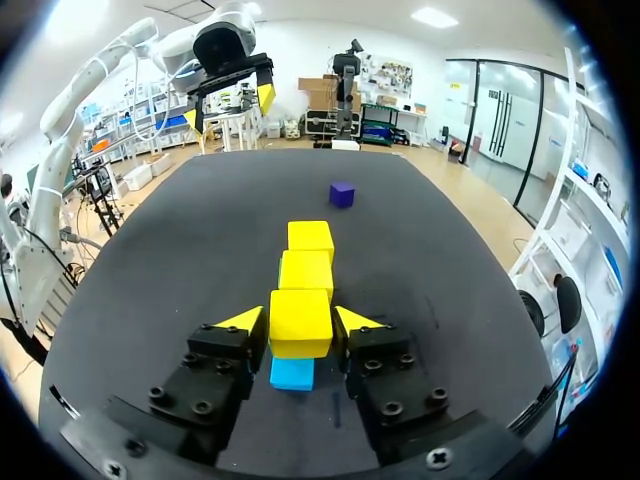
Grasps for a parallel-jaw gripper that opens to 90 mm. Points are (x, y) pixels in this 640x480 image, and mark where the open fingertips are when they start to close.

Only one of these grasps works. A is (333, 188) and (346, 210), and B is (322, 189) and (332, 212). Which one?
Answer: A

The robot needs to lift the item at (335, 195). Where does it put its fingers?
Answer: [[323, 196], [359, 200]]

